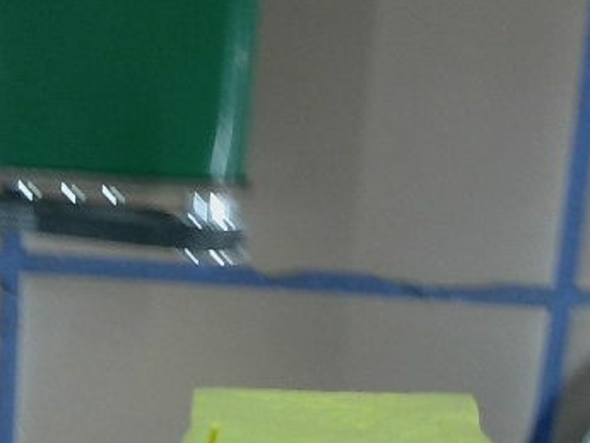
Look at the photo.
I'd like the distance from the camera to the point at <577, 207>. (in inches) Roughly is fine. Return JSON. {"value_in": 14}
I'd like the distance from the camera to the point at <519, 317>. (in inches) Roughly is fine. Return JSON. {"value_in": 14}
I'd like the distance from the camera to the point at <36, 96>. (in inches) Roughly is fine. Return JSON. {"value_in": 10}
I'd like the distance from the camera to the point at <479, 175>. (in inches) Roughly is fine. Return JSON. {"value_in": 14}
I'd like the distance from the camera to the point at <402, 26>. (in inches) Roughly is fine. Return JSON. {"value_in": 13}
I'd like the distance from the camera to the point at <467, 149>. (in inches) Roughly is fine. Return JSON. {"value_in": 13}
